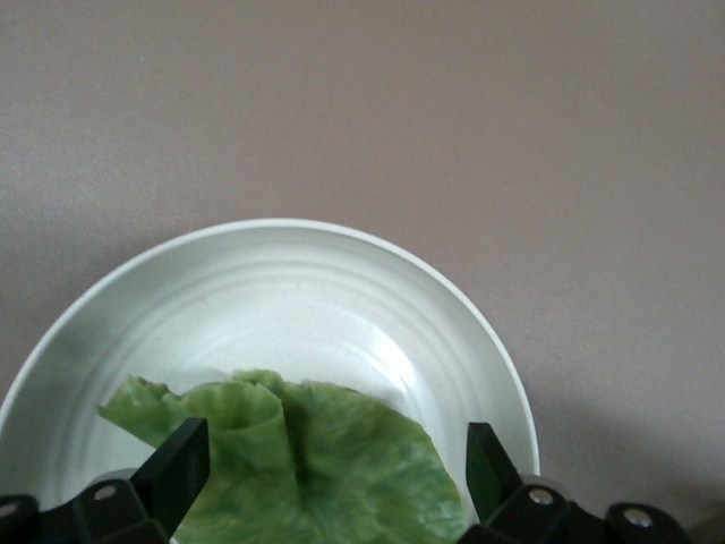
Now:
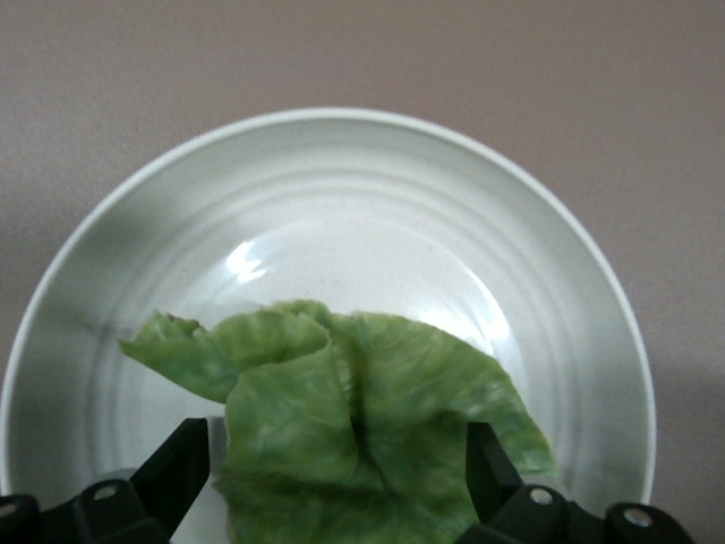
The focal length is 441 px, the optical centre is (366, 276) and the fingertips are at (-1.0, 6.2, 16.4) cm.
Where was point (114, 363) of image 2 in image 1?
[89, 418]
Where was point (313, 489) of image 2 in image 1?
[261, 536]
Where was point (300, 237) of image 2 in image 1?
[261, 314]
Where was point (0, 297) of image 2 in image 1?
out of view
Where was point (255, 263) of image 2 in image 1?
[220, 335]
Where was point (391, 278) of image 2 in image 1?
[336, 353]
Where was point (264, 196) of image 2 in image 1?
[232, 280]
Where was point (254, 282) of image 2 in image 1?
[218, 351]
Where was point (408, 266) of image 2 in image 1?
[351, 343]
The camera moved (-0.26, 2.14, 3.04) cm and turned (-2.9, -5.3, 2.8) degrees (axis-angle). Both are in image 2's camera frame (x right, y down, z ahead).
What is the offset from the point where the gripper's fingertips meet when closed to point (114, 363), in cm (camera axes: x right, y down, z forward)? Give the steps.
Match in image 1: (89, 418)
Lens distortion: small
Corrected for the turn = (89, 418) rotated by (2.9, 5.3, -2.8) degrees = (153, 399)
Shift in x = 153 - 114 = 39 px
Pixels from centre = 153 - 366 = -213 px
Depth = (focal length * move right - pixels from centre * move ahead) / shift = (441 * (-0.26) - (-213) * 3.04) / 39 = (-114.66 - (-647.52)) / 39 = 532.86 / 39 = 13.7 cm
Right of the camera = (x - centre x) * depth / focal length = (114 - 366) * 13.7 / 441 = -7.8 cm
Down from the camera = (y - centre y) * depth / focal length = (363 - 276) * 13.7 / 441 = 2.7 cm
From the fingertips = (right, down, depth) - fingertips = (-7.8, 2.7, 13.7) - (-1.0, 6.2, 16.4) = (-6.8, -3.5, -2.7) cm
If I closed now, would that point be between the fingertips? no
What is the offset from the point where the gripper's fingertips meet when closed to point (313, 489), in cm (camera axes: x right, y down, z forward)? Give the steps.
Match in image 1: (261, 536)
Lens distortion: small, but the shift is too small to rely on once the turn is undone
Estimated depth: about 13.3 cm
Right of the camera = (x - centre x) * depth / focal length = (313 - 366) * 13.3 / 441 = -1.6 cm
Down from the camera = (y - centre y) * depth / focal length = (489 - 276) * 13.3 / 441 = 6.4 cm
From the fingertips = (right, down, depth) - fingertips = (-1.6, 6.4, 13.3) - (-1.0, 6.2, 16.4) = (-0.6, 0.2, -3.1) cm
If I closed now, would that point be between the fingertips? maybe
